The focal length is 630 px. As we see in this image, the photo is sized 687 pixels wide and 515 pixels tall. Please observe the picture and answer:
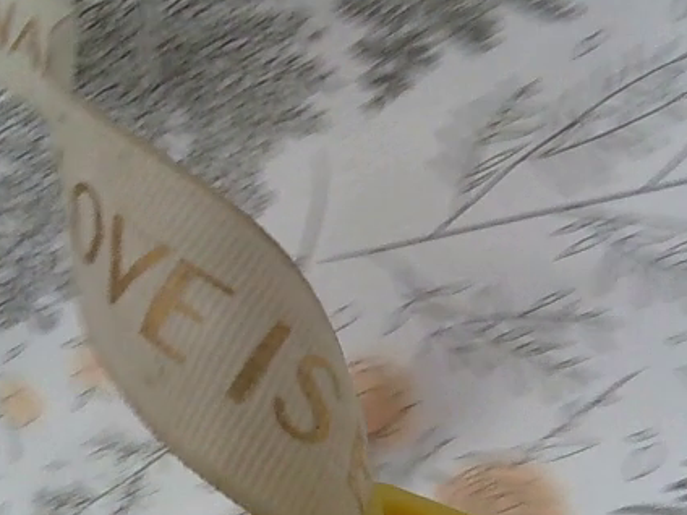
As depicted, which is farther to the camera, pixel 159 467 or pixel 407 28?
pixel 159 467

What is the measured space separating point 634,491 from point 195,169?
11.7 centimetres

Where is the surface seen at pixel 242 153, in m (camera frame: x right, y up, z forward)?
(-0.021, 0.022, 0.132)

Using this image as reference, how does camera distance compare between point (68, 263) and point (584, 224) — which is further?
point (68, 263)

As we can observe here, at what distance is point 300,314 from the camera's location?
2.80 inches

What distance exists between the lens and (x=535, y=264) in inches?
4.94

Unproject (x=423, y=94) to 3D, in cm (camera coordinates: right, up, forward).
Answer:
(1.5, 3.1, 12.2)

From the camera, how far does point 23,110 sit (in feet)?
0.459

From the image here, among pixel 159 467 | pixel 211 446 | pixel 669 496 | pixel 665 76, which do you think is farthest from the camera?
pixel 159 467

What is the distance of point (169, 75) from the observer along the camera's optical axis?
131mm

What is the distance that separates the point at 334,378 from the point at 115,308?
1.04 inches

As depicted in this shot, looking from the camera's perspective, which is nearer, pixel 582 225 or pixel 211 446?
pixel 211 446

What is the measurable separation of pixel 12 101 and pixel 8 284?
44mm

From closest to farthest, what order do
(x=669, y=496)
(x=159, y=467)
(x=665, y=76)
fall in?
1. (x=665, y=76)
2. (x=669, y=496)
3. (x=159, y=467)

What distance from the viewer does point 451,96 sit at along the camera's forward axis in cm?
12.1

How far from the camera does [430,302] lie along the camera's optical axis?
0.132 meters

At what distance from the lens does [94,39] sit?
0.132 metres

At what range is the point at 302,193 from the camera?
0.132 m

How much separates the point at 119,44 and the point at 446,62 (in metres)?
0.067

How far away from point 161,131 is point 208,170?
0.50 inches

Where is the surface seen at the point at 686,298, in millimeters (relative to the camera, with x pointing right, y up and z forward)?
(66, -8, 121)

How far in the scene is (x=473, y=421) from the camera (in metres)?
0.137

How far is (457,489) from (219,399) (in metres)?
0.096
